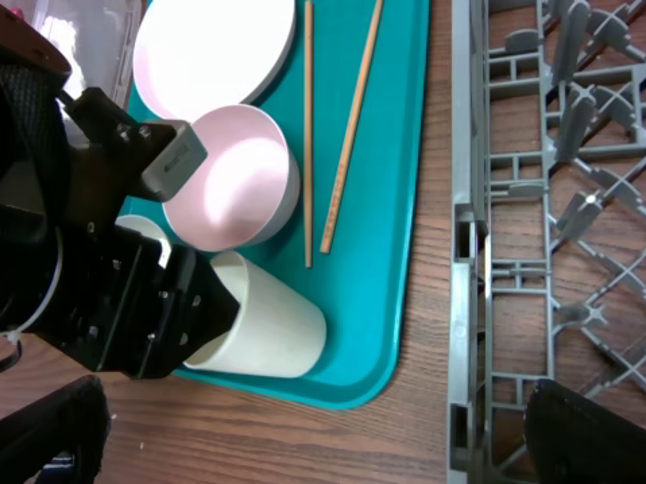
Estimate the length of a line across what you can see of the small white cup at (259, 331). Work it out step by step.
True size: about 6.6 cm
Endpoints: (248, 375), (274, 276)
Size in pixels = sqrt((274 - 248)^2 + (375 - 276)^2) = 102 px
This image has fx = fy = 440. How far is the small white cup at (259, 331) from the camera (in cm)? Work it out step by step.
Distance from the camera = focal length * true size / size in pixels = 440 * 6.6 / 102 = 28.5 cm
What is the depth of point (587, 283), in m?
0.276
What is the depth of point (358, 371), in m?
0.323
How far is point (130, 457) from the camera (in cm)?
39.5
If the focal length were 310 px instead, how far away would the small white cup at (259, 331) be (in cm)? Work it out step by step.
Distance from the camera = focal length * true size / size in pixels = 310 * 6.6 / 102 = 20.1 cm
